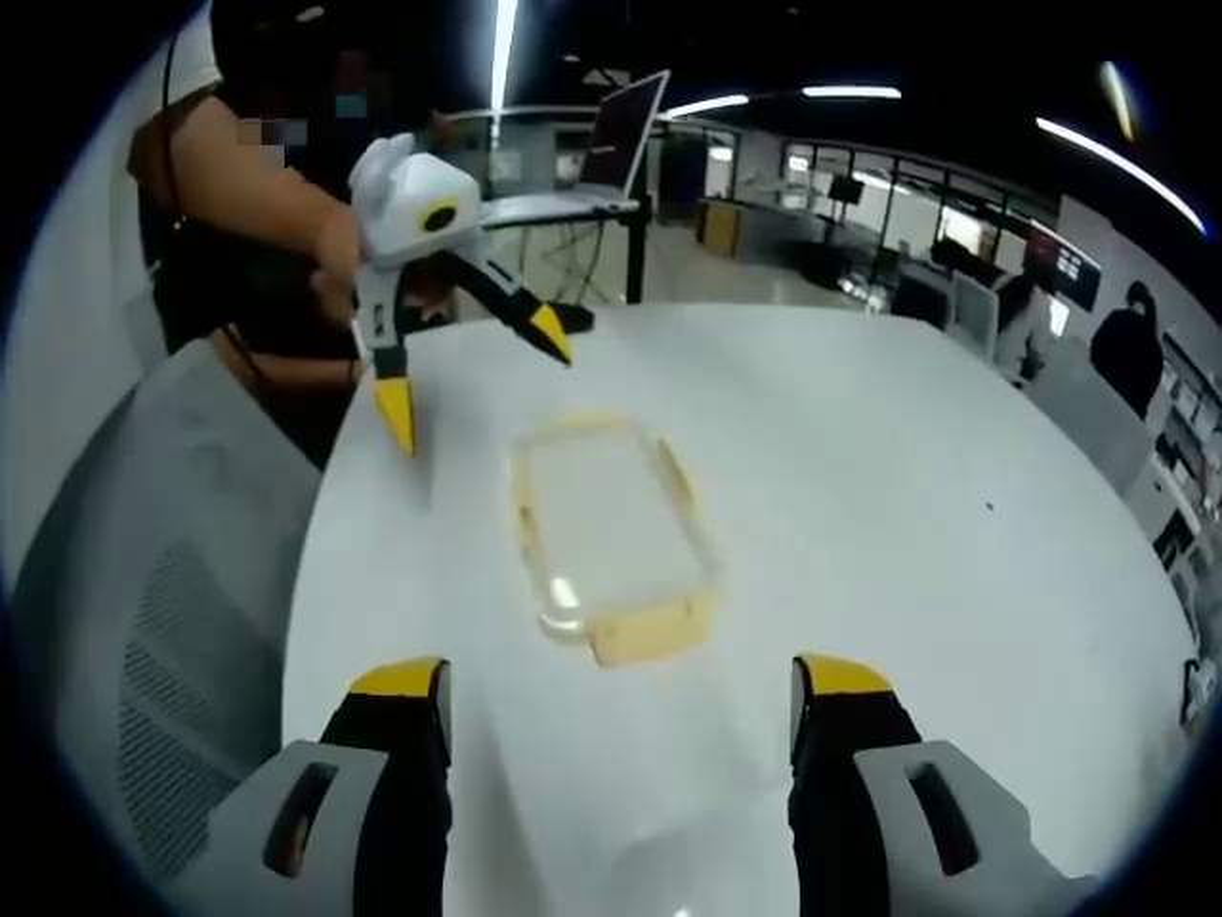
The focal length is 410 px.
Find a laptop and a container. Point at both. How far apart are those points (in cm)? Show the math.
Laptop: at (621, 134), depth ≈ 50.9 cm
Container: at (608, 526), depth ≈ 25.5 cm
Difference across the image ≈ 60.3 cm
Depth difference = 50.9 − 25.5 = 25.4 cm
Straight-line distance = √(difference across the image² + depth difference²) = √(60.3² + 25.4²) = 65.4 cm
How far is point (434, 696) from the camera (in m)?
0.081
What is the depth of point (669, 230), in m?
5.470
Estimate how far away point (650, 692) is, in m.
0.176
